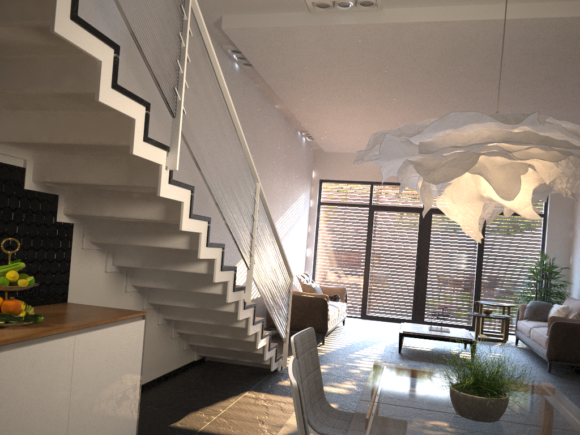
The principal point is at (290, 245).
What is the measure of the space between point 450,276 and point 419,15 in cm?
680

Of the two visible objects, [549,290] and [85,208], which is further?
[549,290]

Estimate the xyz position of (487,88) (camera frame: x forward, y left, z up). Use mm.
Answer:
(5887, -2317, 1843)

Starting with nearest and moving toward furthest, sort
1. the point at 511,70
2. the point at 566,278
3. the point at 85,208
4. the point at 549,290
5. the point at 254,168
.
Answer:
1. the point at 85,208
2. the point at 254,168
3. the point at 511,70
4. the point at 549,290
5. the point at 566,278

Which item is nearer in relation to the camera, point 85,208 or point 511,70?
point 85,208

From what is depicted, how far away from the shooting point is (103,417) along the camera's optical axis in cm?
285

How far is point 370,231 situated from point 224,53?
19.0ft

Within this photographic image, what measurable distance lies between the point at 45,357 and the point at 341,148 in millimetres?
8223

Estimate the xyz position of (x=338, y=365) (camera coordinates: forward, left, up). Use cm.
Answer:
(605, -58, -145)

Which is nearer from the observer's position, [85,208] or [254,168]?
[85,208]

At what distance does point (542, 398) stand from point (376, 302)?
26.6 ft

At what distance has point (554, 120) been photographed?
183cm

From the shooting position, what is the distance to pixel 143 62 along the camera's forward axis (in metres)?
4.09

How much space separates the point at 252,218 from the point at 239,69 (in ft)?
9.45

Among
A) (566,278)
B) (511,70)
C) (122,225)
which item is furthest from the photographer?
(566,278)

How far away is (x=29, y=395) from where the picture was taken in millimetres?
2265

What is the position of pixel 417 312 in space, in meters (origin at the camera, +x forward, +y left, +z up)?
(10.32, -2.62, -1.40)

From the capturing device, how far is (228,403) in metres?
4.29

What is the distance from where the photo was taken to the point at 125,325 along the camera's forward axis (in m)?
2.99

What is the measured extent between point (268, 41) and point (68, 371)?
12.4 feet

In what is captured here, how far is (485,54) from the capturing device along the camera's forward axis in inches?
194

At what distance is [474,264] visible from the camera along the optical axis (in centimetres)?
1014

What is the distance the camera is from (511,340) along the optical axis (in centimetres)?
921
